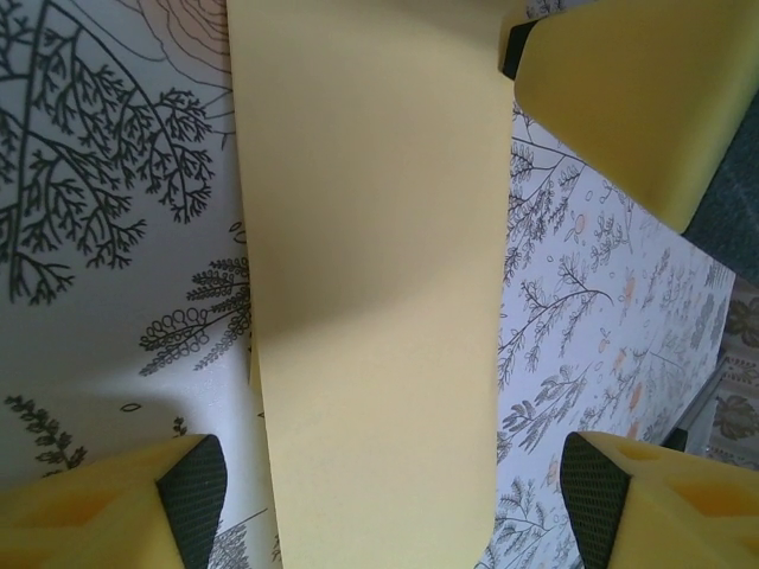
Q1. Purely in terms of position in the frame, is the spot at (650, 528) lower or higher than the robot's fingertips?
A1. Lower.

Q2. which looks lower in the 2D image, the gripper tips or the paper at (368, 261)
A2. The gripper tips.

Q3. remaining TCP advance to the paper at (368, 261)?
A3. 1.6 in.

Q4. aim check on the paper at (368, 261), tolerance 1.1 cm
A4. No.

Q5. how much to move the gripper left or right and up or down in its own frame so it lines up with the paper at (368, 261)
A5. 0.2 in left, then 1.0 in up.

